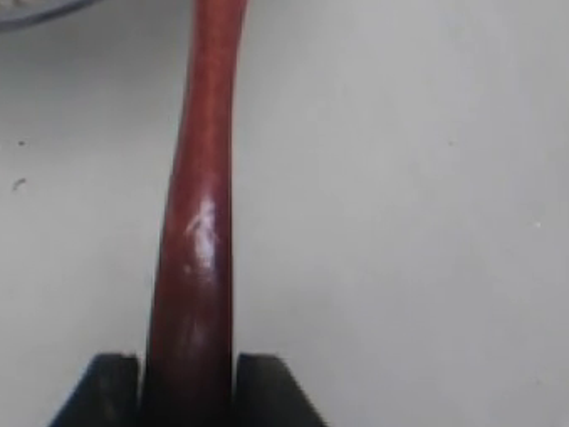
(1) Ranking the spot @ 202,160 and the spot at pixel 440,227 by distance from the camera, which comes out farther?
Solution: The spot at pixel 440,227.
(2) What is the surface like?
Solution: It is a plain, pale grey surface with a few small specks on it.
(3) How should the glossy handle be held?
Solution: Firmly, so it doesn't slip or twist.
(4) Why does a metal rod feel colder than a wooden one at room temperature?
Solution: Metal conducts heat away from your hand faster than wood does.
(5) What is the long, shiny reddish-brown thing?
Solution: It looks like the handle of a utensil or tool, but its far end is out of view.
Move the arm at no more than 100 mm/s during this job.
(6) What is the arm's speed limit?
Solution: 100 mm/s.
